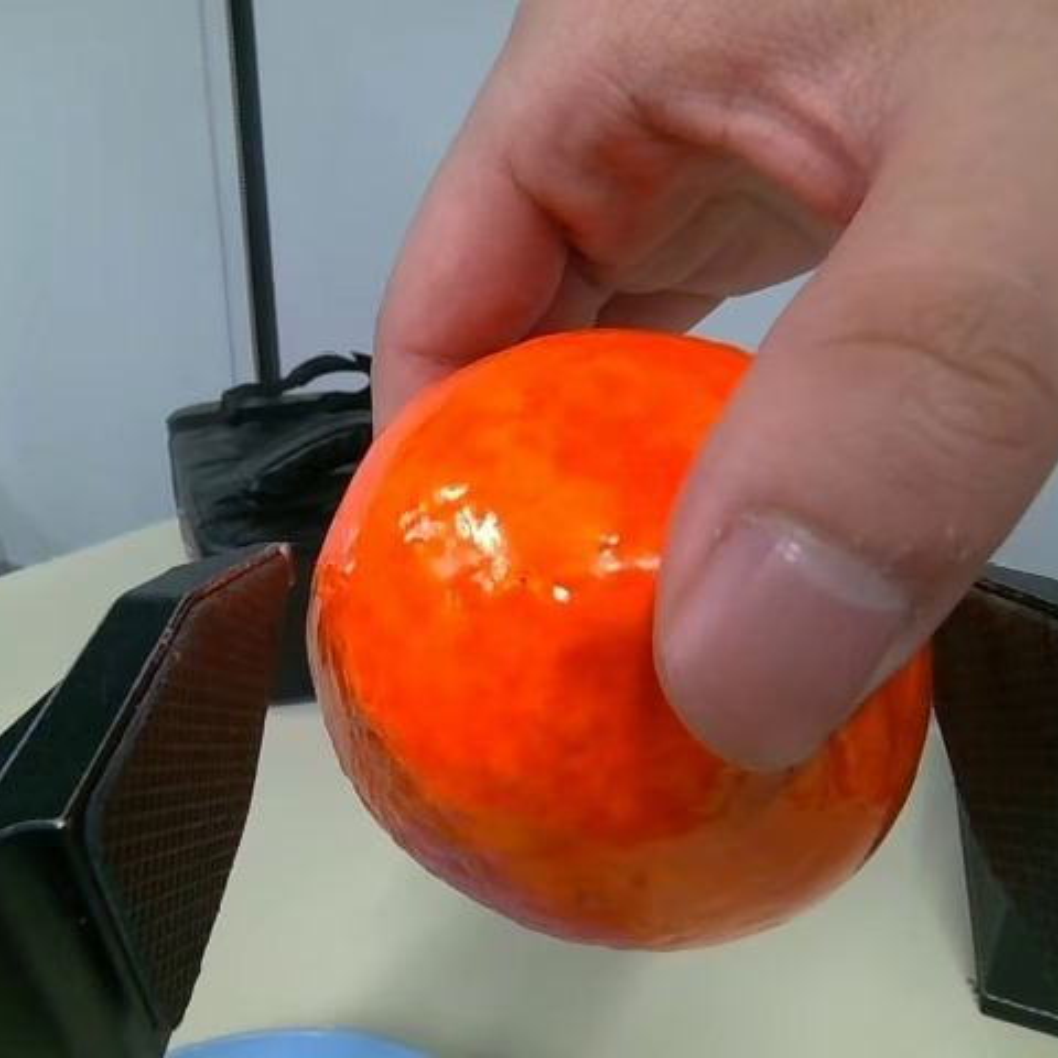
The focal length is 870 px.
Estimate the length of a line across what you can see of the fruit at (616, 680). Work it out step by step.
Physical size ≈ 6.5 cm
Endpoints: (441, 385), (762, 927)
Size in the image = √((762 − 441)² + (927 − 385)²) = 630 px
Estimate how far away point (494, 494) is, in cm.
8.0
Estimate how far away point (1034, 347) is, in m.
0.064
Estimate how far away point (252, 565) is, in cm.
8.8
